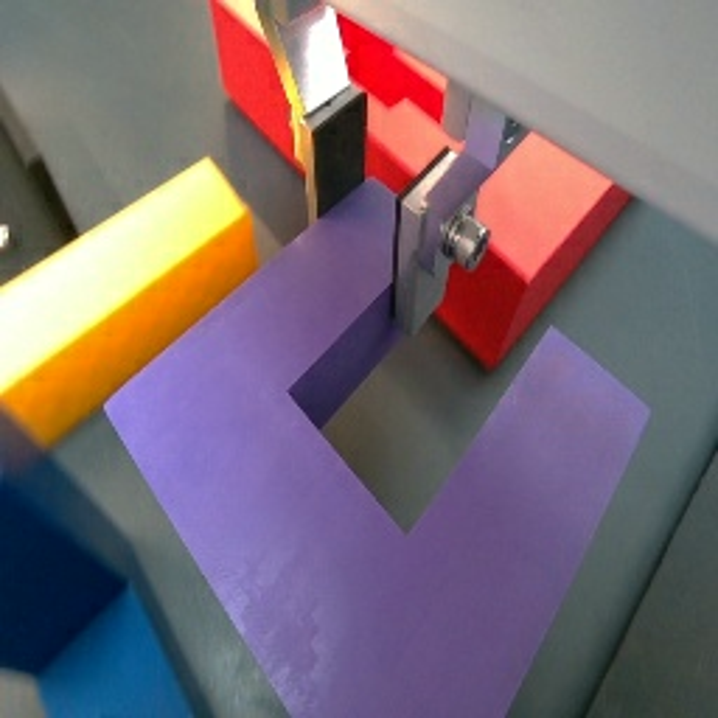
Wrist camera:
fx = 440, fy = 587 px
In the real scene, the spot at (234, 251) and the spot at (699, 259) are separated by twenty-seven centimetres, point to point.
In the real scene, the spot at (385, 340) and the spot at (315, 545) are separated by seven centimetres, point to point.
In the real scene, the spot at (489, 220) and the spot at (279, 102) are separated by fourteen centimetres, point to point.
